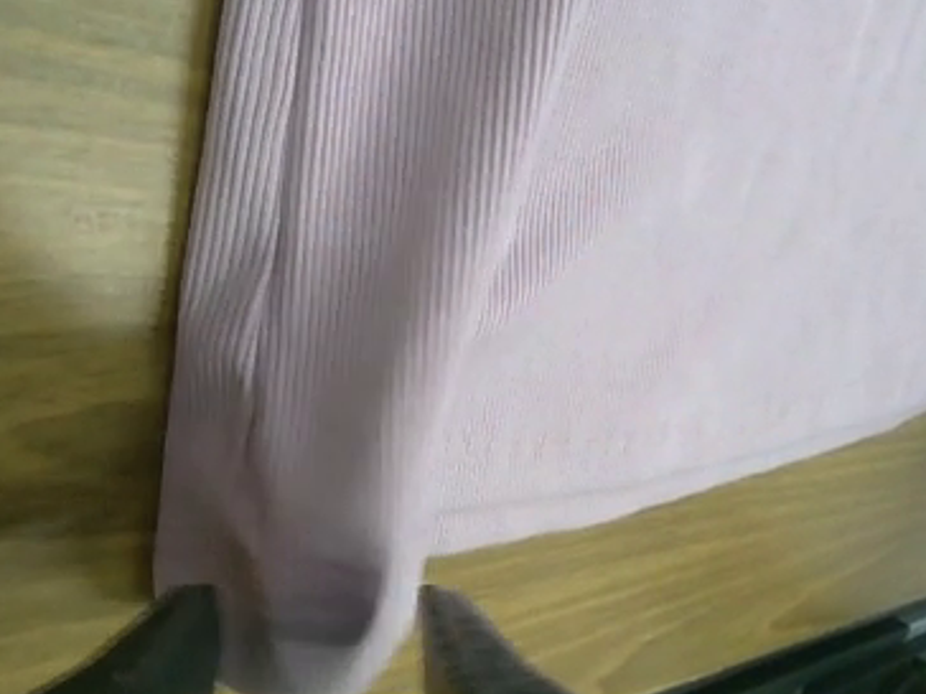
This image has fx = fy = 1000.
Query: How much does the wrist need to advance for the fingertips to be even with the pink cloth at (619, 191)?
a) 17 cm b) 10 cm
Result: b
Query: Where is the pink cloth left-right relative to the gripper fingers, and how far?
a) 6 cm left b) 6 cm right
Result: b
